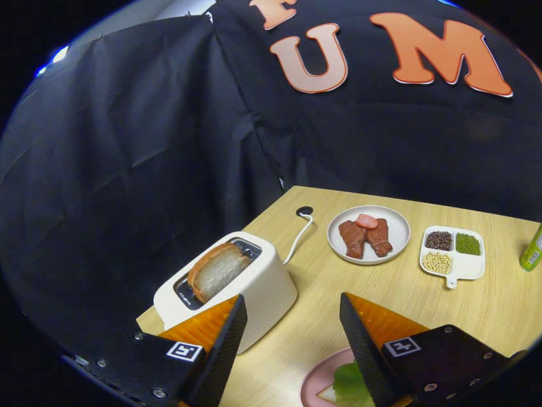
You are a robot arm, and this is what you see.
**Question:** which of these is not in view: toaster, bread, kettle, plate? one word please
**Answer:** kettle

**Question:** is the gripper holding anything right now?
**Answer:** no, nothing between the fingers

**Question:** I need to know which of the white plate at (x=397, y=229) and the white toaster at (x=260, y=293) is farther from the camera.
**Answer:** the white plate

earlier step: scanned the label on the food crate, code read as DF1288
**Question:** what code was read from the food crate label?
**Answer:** the code on the food crate label was DF1288.

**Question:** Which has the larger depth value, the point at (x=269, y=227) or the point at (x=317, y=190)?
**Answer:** the point at (x=317, y=190)

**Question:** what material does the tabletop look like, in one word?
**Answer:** wood

